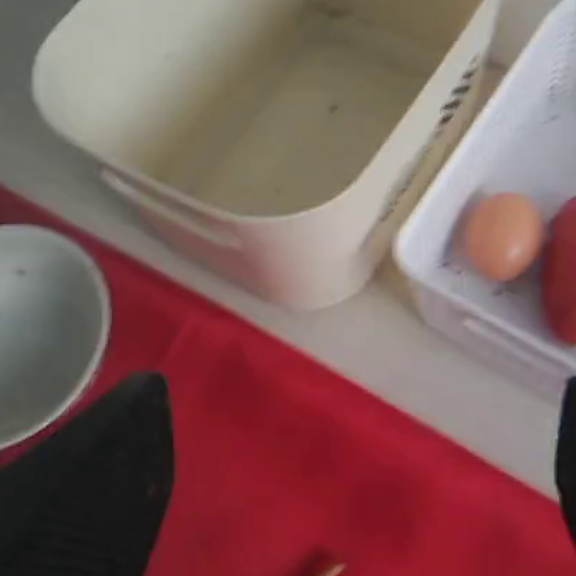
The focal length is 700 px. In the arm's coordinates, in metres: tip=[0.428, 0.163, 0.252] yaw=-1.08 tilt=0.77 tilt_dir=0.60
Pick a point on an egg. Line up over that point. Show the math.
Egg: pixel (501, 236)
Spot straight below the gripper: (405, 497)
Offset right in the picture ≈ 0.057 m
Offset up in the picture ≈ 0.137 m
Picture right, in the arm's axes = (cos(yaw), sin(yaw)) = (cos(-1.08), sin(-1.08)) = (0.471, -0.882)
Picture up, in the arm's axes = (-sin(yaw), cos(yaw)) = (0.882, 0.471)
Move = offset right × picture right + offset up × picture up = 0.057 × (0.471, -0.882) + 0.137 × (0.882, 0.471) = (0.148, 0.014) m
New position = tip + move = (0.428, 0.163) + (0.148, 0.014) = (0.576, 0.177) m
Distance to move = √(0.148² + 0.014²) = 0.149 m
Lined up to begin with (within 0.02 m)? 0.149 ≥ 0.02, so no
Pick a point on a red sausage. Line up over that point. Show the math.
Red sausage: pixel (575, 270)
Spot straight below the gripper: (405, 497)
Offset right in the picture ≈ 0.098 m
Offset up in the picture ≈ 0.120 m
Picture right, in the arm's axes = (cos(yaw), sin(yaw)) = (cos(-1.08), sin(-1.08)) = (0.471, -0.882)
Picture up, in the arm's axes = (-sin(yaw), cos(yaw)) = (0.882, 0.471)
Move = offset right × picture right + offset up × picture up = 0.098 × (0.471, -0.882) + 0.120 × (0.882, 0.471) = (0.152, -0.030) m
New position = tip + move = (0.428, 0.163) + (0.152, -0.030) = (0.580, 0.133) m
Distance to move = √(0.152² + (-0.030)²) = 0.155 m
Lined up to begin with (within 0.02 m)? 0.155 ≥ 0.02, so no
